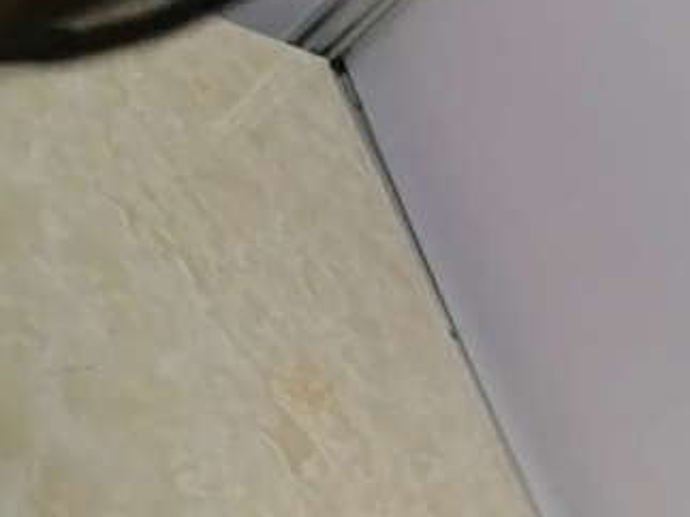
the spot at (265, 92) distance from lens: 76 centimetres
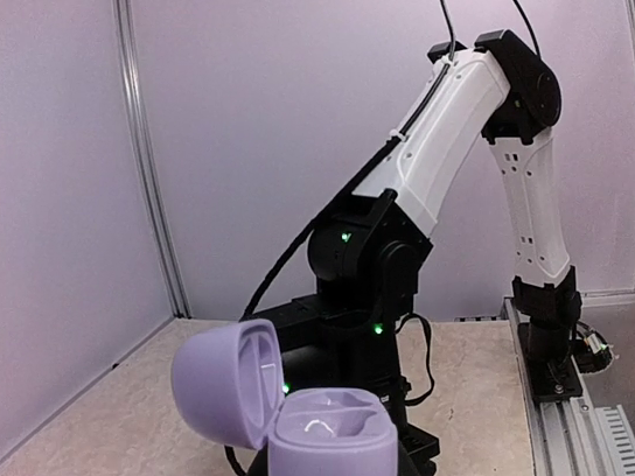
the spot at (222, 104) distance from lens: 80 centimetres
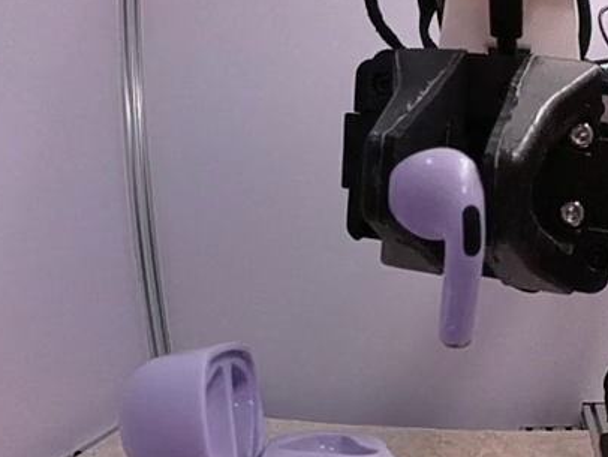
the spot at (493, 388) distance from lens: 75 centimetres
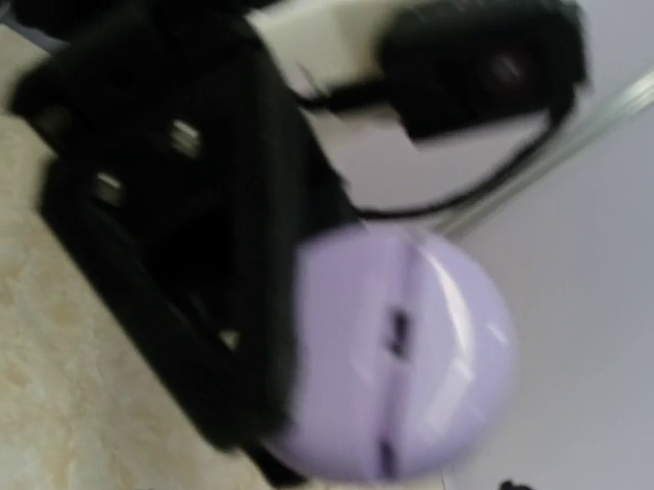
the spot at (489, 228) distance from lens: 87 centimetres
